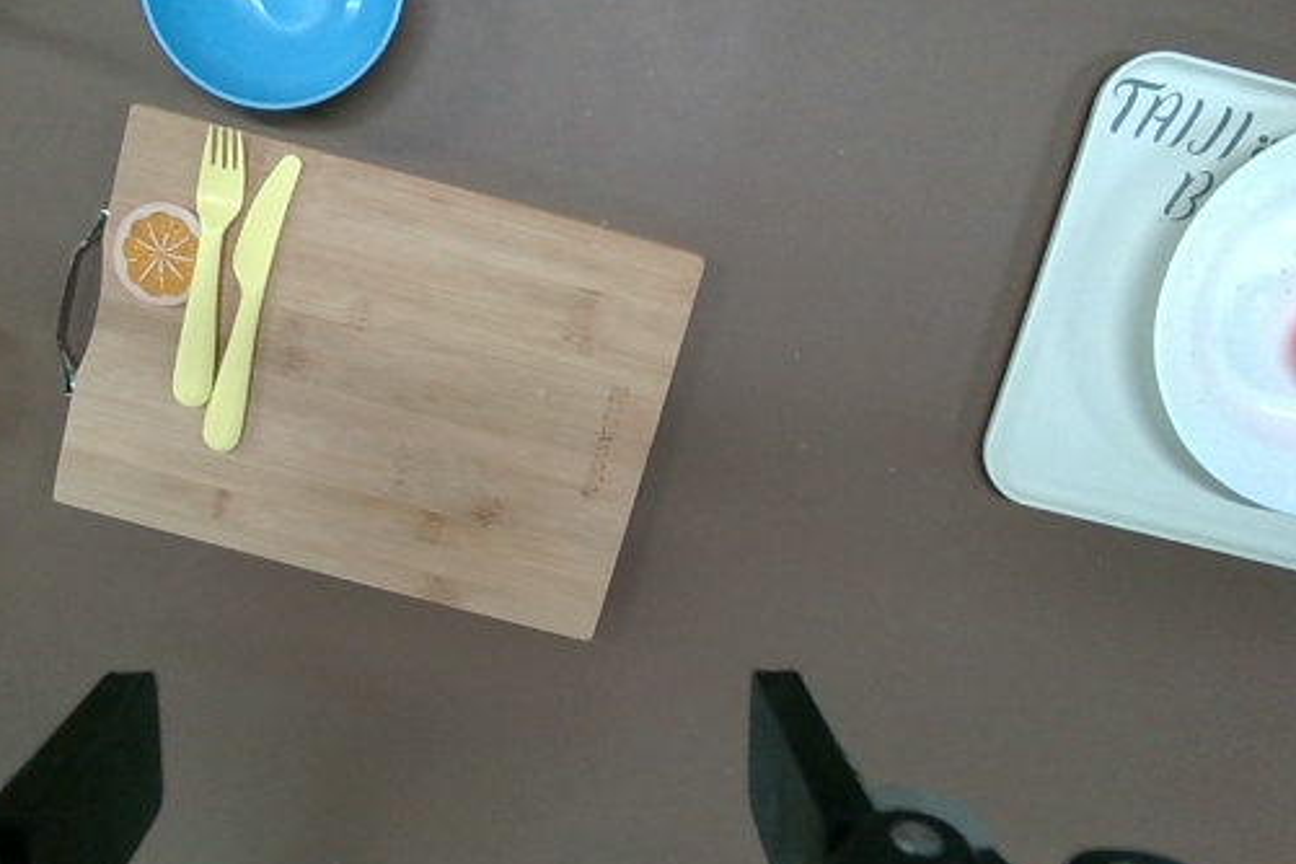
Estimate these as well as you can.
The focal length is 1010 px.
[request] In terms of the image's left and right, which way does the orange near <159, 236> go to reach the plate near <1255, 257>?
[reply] right
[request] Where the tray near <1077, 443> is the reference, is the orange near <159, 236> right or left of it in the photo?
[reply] left
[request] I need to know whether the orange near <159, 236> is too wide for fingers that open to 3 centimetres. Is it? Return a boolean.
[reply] true
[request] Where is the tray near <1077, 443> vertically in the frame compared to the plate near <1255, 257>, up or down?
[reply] down
